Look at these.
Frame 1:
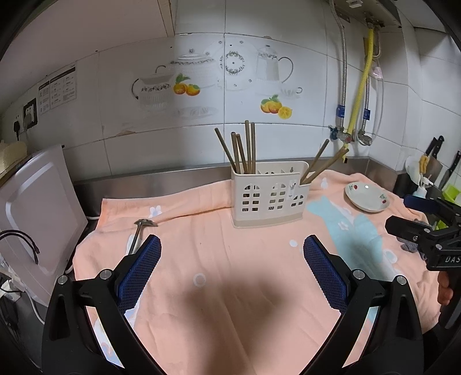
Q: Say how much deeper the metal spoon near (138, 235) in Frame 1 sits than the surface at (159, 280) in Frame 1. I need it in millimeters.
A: 82mm
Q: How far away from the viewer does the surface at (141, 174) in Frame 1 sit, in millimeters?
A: 422mm
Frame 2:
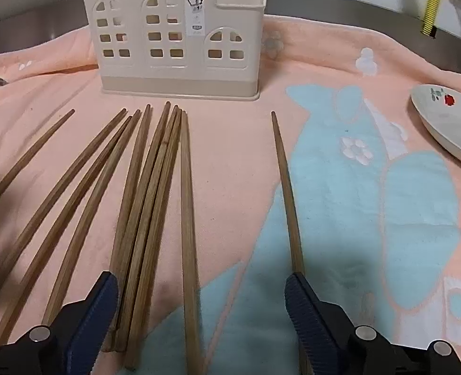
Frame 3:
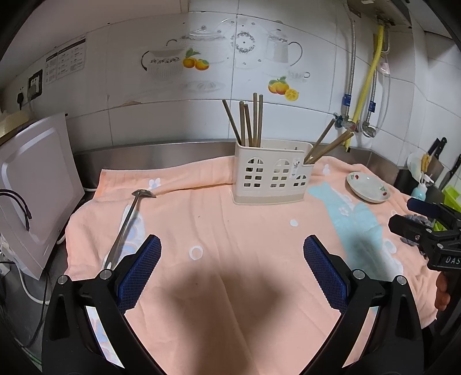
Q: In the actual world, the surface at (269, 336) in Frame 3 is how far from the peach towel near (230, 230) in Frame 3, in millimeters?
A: 213mm
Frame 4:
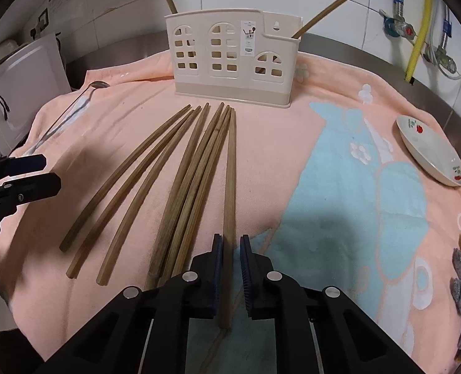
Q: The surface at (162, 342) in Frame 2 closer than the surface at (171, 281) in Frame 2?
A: Yes
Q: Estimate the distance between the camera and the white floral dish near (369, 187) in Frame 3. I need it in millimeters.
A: 512mm
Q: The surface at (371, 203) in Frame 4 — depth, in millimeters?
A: 148mm
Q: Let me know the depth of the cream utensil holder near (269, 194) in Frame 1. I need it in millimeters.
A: 387mm
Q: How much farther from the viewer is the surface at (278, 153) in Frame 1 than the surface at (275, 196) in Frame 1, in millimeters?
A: 125mm
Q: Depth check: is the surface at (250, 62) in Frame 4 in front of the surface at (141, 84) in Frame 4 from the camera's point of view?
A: Yes
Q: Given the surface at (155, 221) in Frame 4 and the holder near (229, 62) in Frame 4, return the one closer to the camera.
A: The surface at (155, 221) in Frame 4
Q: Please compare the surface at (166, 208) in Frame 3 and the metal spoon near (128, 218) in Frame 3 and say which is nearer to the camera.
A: The metal spoon near (128, 218) in Frame 3
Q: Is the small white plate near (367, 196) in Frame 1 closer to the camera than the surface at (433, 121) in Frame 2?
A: No
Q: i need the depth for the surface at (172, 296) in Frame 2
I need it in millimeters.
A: 156mm
